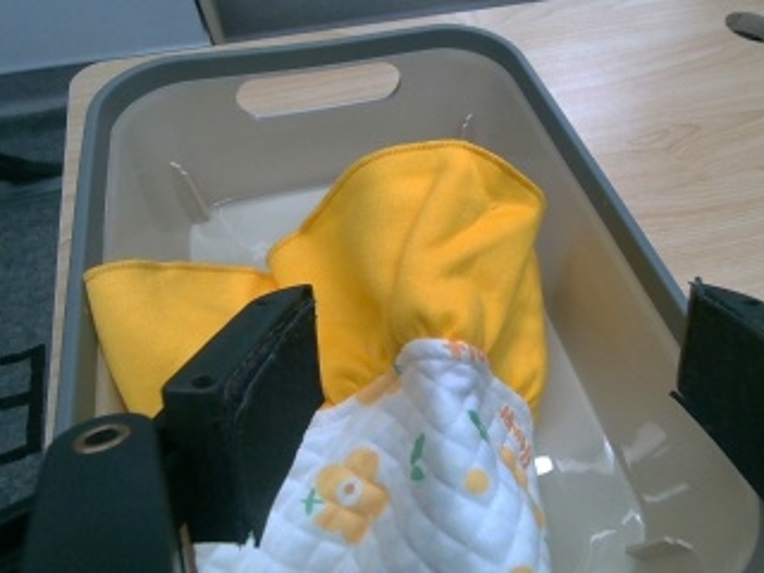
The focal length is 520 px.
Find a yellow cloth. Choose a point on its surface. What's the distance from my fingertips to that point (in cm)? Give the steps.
Where the fingertips would meet: pixel (490, 321), depth ≈ 11.4 cm
Yellow cloth: pixel (409, 249), depth ≈ 17.0 cm
Ahead = object depth − fingertip depth = 17.0 − 11.4 = 5.6 cm
Right of the fingertips ≈ -2.2 cm
Down from the fingertips ≈ -2.0 cm
Total distance = √(ahead² + right² + down²) = √(5.6² + (-2.2)² + (-2.0)²) = 6.3 cm
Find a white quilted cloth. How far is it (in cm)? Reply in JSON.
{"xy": [409, 497], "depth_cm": 15.6}
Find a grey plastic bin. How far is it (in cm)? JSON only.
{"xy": [206, 173], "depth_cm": 27.8}
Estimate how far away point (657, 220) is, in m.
0.318
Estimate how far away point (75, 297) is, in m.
0.162
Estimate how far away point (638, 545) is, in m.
0.206
